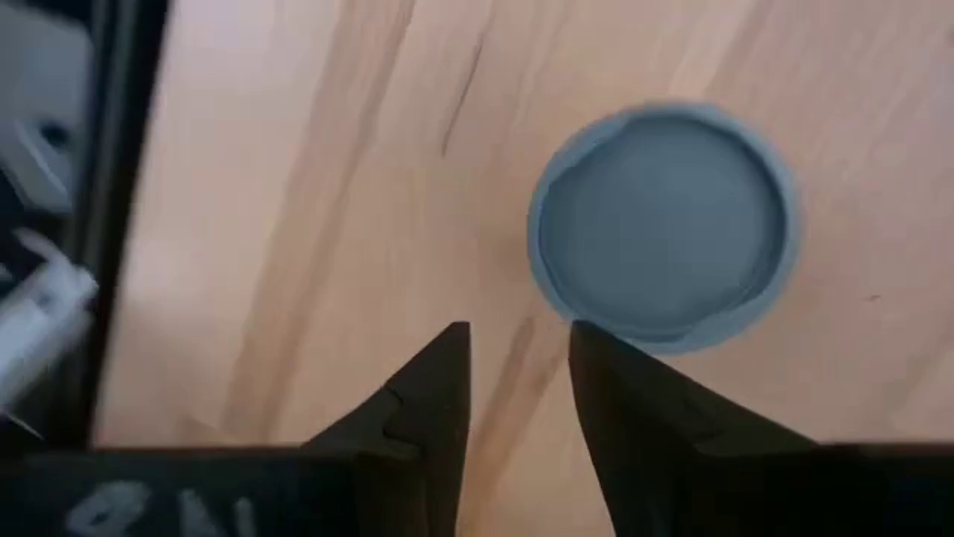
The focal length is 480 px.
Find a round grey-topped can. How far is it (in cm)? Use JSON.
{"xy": [664, 218], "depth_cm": 11.6}
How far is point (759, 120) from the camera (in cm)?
13.5
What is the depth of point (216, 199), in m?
0.185
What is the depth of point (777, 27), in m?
0.129
